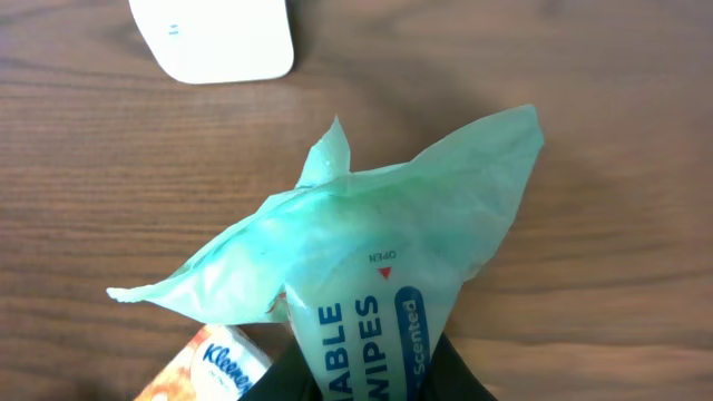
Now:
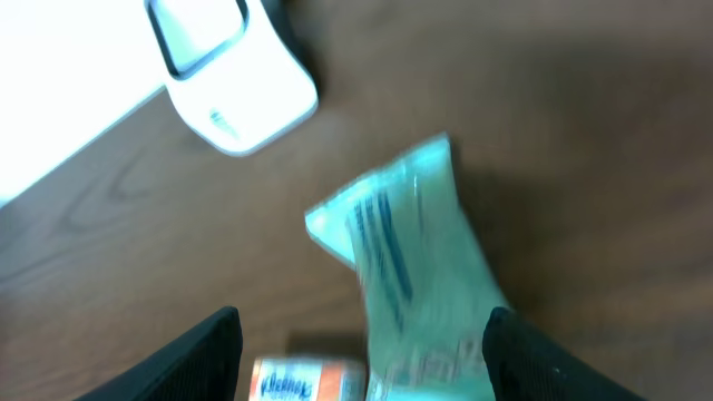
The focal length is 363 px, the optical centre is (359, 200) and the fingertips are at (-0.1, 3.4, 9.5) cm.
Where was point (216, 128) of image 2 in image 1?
[171, 46]
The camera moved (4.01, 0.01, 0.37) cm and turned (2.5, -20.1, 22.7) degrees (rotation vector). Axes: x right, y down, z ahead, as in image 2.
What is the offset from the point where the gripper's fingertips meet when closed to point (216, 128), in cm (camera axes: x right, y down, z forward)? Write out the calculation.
Same point in image 1: (171, 46)
Lens distortion: small
Corrected for the turn = (171, 46) rotated by (-2.5, 20.1, -22.7) degrees = (277, 131)
Shift in x = 277 - 216 = 61 px
Pixels from centre = 277 - 359 = -82 px
Depth = (focal length * move right - pixels from centre * move ahead) / shift = (363 * 4.01 - (-82) * 0.37) / 61 = (1455.63 - (-30.34)) / 61 = 1485.97 / 61 = 24.4 cm
Right of the camera = (x - centre x) * depth / focal length = (216 - 359) * 24.4 / 363 = -9.6 cm
Down from the camera = (y - centre y) * depth / focal length = (128 - 200) * 24.4 / 363 = -4.8 cm
From the fingertips = (right, down, depth) - fingertips = (-9.6, -4.8, 24.4) - (-0.1, 3.4, 9.5) = (-9.5, -8.2, 14.9) cm
Between the fingers? no
